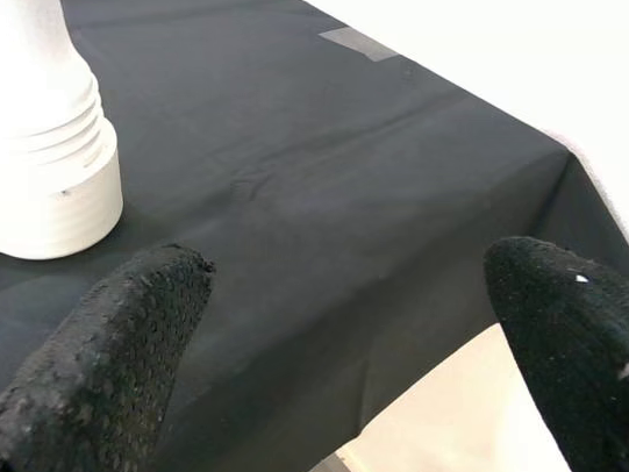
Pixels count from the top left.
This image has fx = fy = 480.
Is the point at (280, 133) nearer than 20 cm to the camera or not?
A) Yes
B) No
B

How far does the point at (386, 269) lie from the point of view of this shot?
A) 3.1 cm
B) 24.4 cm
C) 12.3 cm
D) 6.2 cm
B

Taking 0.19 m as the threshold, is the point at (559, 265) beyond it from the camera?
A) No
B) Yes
A

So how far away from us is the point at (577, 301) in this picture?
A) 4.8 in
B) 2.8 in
B

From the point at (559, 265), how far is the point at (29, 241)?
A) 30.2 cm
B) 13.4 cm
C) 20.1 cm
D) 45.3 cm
C

